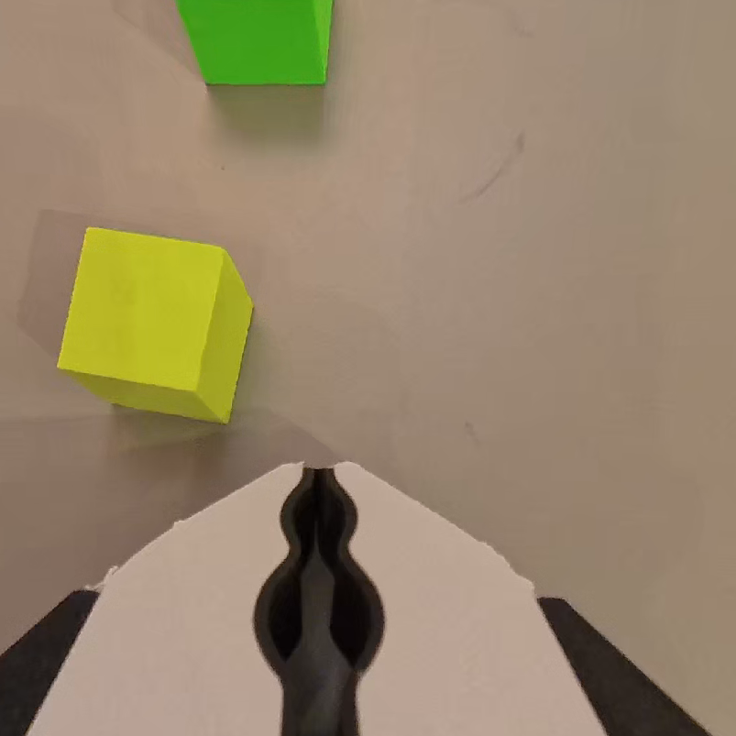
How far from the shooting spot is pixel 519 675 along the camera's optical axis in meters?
0.079

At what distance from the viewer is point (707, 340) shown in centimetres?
15.2

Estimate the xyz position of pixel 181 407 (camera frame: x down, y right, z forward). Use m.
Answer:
(0.009, -0.036, 0.140)

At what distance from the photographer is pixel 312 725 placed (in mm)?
131

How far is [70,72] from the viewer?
172 millimetres

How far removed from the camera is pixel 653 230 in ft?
0.520

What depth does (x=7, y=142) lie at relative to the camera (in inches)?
6.61

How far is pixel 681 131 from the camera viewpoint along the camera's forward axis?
16.4cm

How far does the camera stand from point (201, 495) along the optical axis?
0.144m

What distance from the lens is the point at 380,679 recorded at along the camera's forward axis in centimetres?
7.7
